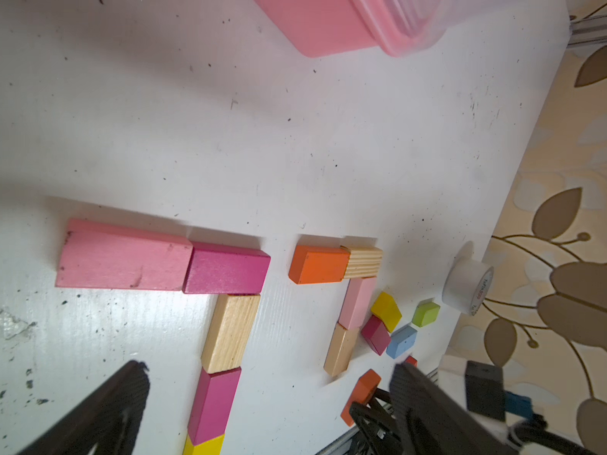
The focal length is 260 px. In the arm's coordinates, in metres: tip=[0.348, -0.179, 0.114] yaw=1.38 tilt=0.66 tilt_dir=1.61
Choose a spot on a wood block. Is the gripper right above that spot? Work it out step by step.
Wood block: at (227, 269)
Spot straight below the gripper: (189, 281)
Error right in the picture ≈ 0.025 m
Error up in the picture ≈ 0.000 m
Picture right, in the arm's axes = (cos(yaw), sin(yaw)) = (cos(1.38), sin(1.38)) = (0.190, 0.982)
Picture up, in the arm's axes = (-sin(yaw), cos(yaw)) = (-0.982, 0.190)
Move = error right × picture right + error up × picture up = 0.025 × (0.190, 0.982) + 0.000 × (-0.982, 0.190) = (0.005, 0.025) m
New position = tip + move = (0.348, -0.179) + (0.005, 0.025) = (0.353, -0.154) m
Length of the move = √(0.005² + 0.025²) = 0.025 m
Lined up (within 0.02 m)? 0.025 ≥ 0.02, so no
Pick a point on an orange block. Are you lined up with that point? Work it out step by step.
Orange block: at (319, 264)
Spot straight below the gripper: (189, 281)
Error right in the picture ≈ 0.113 m
Error up in the picture ≈ -0.022 m, ignoring height (the point only appears above the landing spot because of the viewpoint)
Picture right, in the arm's axes = (cos(yaw), sin(yaw)) = (cos(1.38), sin(1.38)) = (0.190, 0.982)
Picture up, in the arm's axes = (-sin(yaw), cos(yaw)) = (-0.982, 0.190)
Move = error right × picture right + error up × picture up = 0.113 × (0.190, 0.982) + (-0.022) × (-0.982, 0.190) = (0.043, 0.107) m
New position = tip + move = (0.348, -0.179) + (0.043, 0.107) = (0.391, -0.072) m
Length of the move = √(0.043² + 0.107²) = 0.115 m
Lined up (within 0.02 m)? 0.115 ≥ 0.02, so no
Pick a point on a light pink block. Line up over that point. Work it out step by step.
Light pink block: at (360, 288)
Spot straight below the gripper: (189, 281)
Error right in the picture ≈ 0.180 m
Error up in the picture ≈ -0.069 m
Picture right, in the arm's axes = (cos(yaw), sin(yaw)) = (cos(1.38), sin(1.38)) = (0.190, 0.982)
Picture up, in the arm's axes = (-sin(yaw), cos(yaw)) = (-0.982, 0.190)
Move = error right × picture right + error up × picture up = 0.180 × (0.190, 0.982) + (-0.069) × (-0.982, 0.190) = (0.102, 0.164) m
New position = tip + move = (0.348, -0.179) + (0.102, 0.164) = (0.450, -0.015) m
Length of the move = √(0.102² + 0.164²) = 0.193 m
Lined up before moving (within 0.02 m)? 0.193 ≥ 0.02, so no
